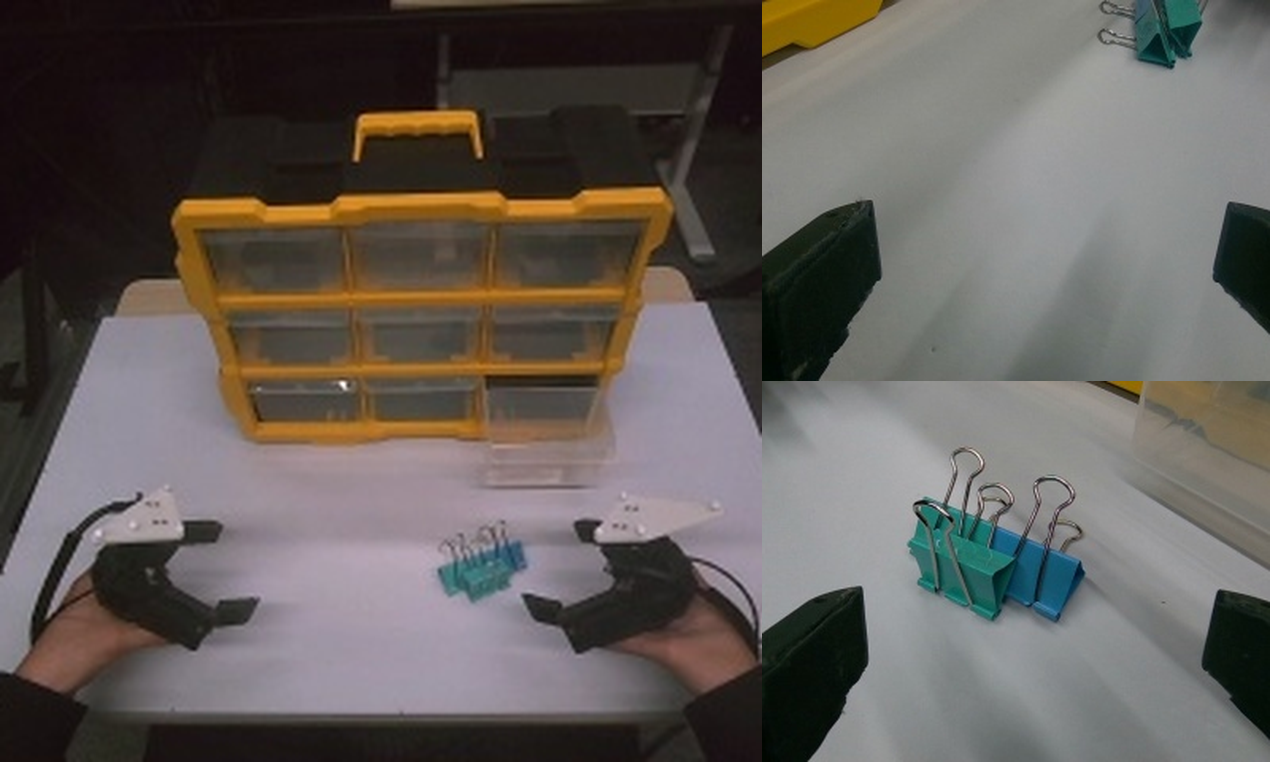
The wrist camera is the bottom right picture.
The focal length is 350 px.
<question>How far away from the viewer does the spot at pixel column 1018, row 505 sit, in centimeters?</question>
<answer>Its depth is about 19.1 cm.</answer>
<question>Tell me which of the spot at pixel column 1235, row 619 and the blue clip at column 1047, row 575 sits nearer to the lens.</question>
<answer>The spot at pixel column 1235, row 619 is nearer.</answer>
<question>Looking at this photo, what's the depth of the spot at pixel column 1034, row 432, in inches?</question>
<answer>I'd say 9.1 in.</answer>
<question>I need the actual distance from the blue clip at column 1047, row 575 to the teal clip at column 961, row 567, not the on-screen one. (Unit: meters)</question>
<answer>It's about 0.036 m.</answer>
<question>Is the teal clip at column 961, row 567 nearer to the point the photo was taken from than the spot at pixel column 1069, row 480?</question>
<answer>yep</answer>
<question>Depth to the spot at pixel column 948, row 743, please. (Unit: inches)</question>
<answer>4.8 in from the camera.</answer>
